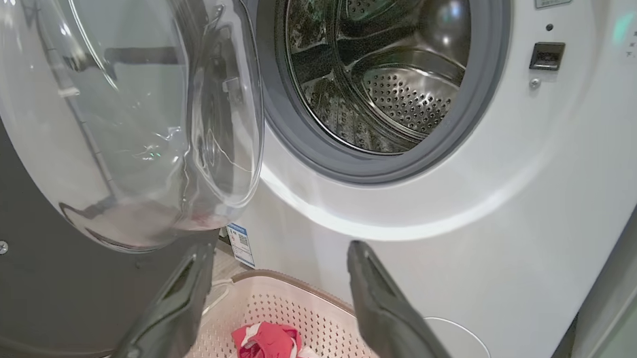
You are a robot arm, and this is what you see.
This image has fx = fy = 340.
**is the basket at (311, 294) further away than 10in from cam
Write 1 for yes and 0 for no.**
1

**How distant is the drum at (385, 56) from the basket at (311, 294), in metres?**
0.548m.

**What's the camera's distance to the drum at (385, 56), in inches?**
30.7in.

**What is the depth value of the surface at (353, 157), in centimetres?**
49.3cm.

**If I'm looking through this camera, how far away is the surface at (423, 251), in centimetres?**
44.6cm.

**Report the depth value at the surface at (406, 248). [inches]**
18.1in.

